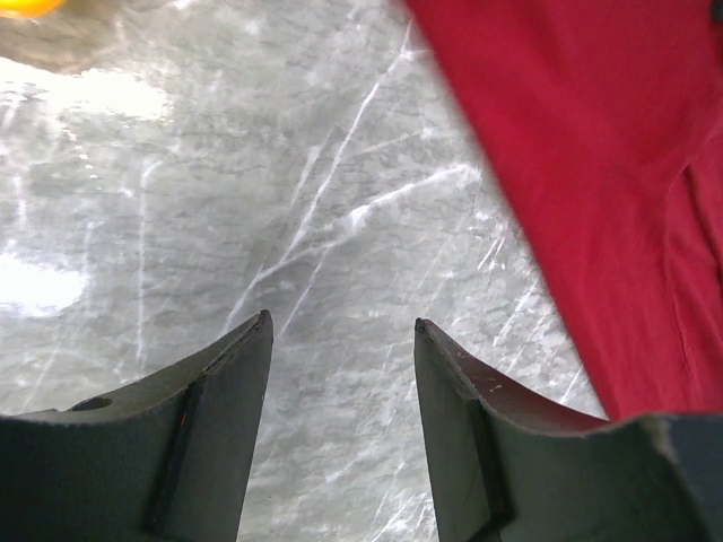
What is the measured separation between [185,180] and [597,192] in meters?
0.283

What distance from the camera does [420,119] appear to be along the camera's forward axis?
259mm

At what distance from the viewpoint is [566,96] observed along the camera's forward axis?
29.4 cm

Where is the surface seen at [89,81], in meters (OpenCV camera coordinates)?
(-0.116, -0.082, 0.187)

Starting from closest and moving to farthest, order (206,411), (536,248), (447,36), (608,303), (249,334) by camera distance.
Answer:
1. (206,411)
2. (249,334)
3. (447,36)
4. (536,248)
5. (608,303)

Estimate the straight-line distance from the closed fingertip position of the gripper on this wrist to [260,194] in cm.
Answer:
10.9

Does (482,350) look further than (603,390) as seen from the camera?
No

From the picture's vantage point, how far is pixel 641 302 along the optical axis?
38.5 centimetres

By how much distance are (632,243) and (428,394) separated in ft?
1.037

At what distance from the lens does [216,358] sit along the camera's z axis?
103mm

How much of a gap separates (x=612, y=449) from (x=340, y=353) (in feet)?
0.779

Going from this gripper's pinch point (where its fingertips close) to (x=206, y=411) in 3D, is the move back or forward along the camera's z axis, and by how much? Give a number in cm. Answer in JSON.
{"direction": "back", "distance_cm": 6.0}

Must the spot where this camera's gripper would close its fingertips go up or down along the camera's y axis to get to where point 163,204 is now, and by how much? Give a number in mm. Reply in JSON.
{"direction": "up", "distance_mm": 51}

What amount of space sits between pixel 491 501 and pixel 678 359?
18.84 inches

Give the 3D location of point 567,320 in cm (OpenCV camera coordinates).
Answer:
(16.6, 3.7, 35.2)

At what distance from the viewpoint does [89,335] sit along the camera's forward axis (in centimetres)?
20.9

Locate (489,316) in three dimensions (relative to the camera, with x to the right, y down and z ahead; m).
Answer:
(0.093, 0.031, 0.318)

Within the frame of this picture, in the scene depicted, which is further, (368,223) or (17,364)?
(368,223)

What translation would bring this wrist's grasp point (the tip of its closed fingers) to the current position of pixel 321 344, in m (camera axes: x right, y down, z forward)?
(-0.017, 0.025, 0.115)

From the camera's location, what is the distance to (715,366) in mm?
466

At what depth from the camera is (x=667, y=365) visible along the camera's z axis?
43.1 cm

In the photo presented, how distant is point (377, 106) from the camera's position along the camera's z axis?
246 millimetres

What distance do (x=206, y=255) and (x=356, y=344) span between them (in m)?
0.106

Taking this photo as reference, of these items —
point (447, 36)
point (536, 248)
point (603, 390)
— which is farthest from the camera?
point (603, 390)

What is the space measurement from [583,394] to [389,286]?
0.235m

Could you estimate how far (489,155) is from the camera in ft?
0.928

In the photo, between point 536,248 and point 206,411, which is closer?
point 206,411
